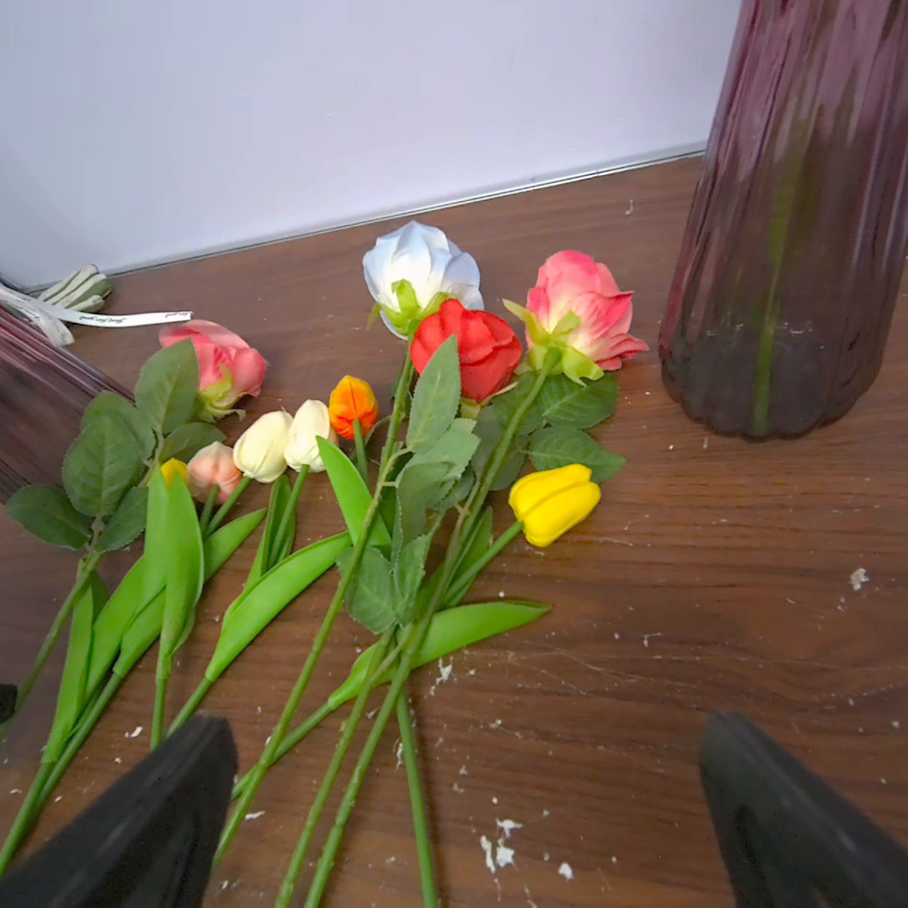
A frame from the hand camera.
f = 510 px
[request] is it lined up with the orange tulip at (x=353, y=399) within 30 mm or not
Answer yes or no.
[reply] no
[request] Lateral shift needed to align the end effector with the yellow tulip at (x=555, y=496)? No need to be exact.
[reply] 55 mm right
[request] tcp to the yellow tulip at (x=555, y=496) along the approach axis, how far
No need to be exact.
[reply] 159 mm
